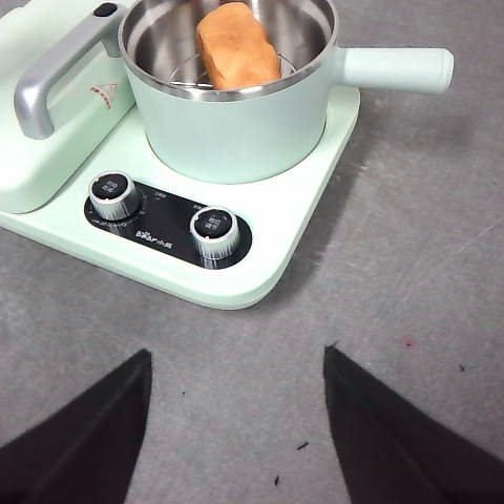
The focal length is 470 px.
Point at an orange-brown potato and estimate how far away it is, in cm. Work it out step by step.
Position in the image: (237, 45)
Edges: (203, 58), (267, 36)
Apparent size = √((267 − 203)² + (58 − 36)²) = 68 px
Physical size ≈ 4.8 cm
Depth = focal length × physical size ÷ apparent size = 470 × 4.8 ÷ 68 = 33.2 cm
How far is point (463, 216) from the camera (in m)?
0.40
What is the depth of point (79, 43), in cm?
36.7
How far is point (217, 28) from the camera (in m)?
0.35
